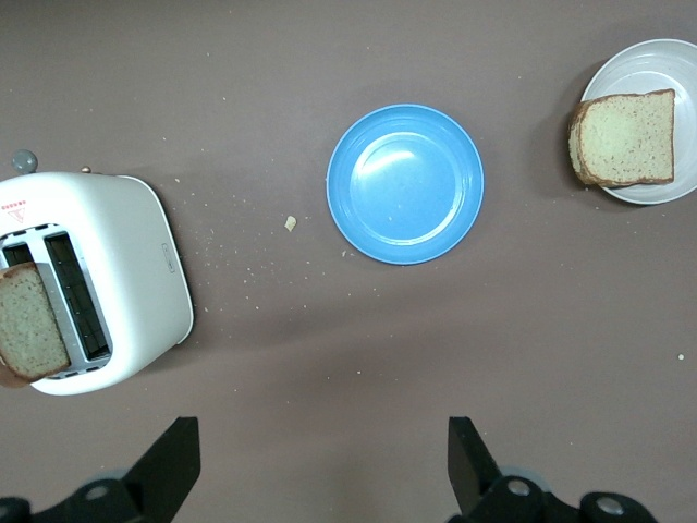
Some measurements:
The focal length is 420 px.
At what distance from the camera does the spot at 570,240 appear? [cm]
Looks like 56.4 cm.
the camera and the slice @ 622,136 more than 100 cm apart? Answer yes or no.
no
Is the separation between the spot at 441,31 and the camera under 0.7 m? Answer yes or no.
yes
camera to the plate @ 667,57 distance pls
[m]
Roughly 0.525 m.
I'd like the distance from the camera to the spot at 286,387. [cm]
I'd say 59.1 cm.
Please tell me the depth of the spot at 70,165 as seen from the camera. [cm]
It's about 54.6 cm away.
